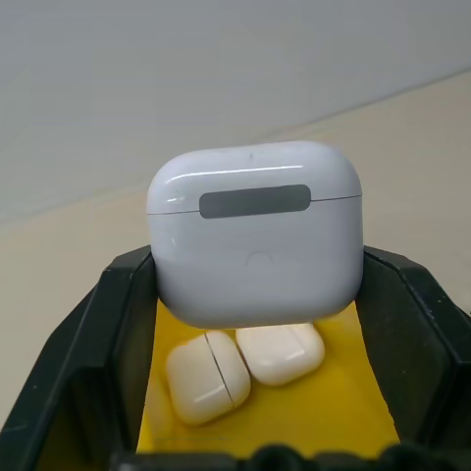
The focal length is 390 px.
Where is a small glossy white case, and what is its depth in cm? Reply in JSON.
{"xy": [256, 225], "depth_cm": 8.5}
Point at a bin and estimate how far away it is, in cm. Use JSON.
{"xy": [452, 394], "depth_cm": 6.2}
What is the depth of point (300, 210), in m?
0.084
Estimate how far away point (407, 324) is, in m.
0.069
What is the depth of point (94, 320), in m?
0.066
